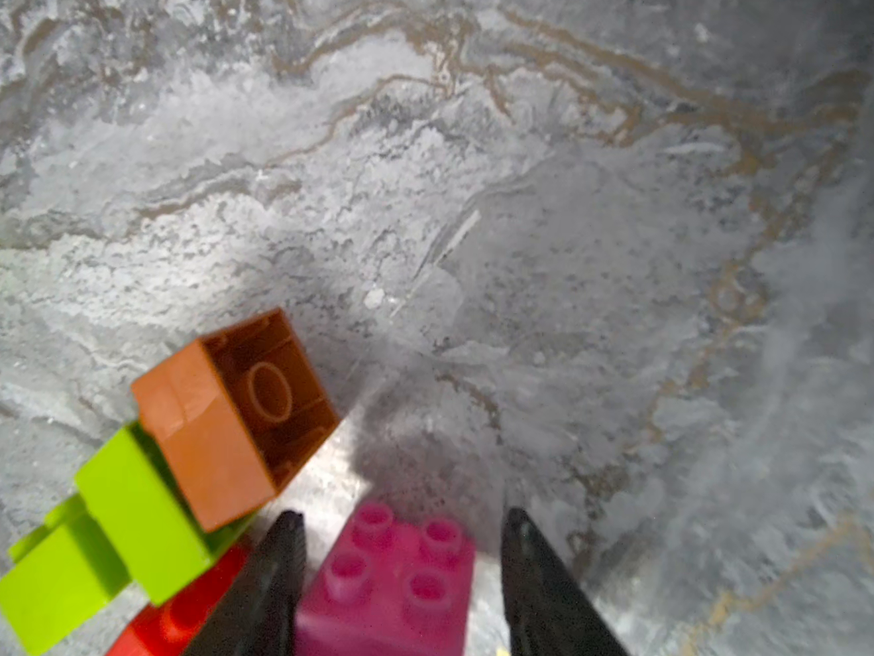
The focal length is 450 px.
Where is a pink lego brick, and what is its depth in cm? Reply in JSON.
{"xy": [382, 613], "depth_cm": 8.2}
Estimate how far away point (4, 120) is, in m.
0.13
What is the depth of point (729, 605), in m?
0.09
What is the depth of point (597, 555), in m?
0.10
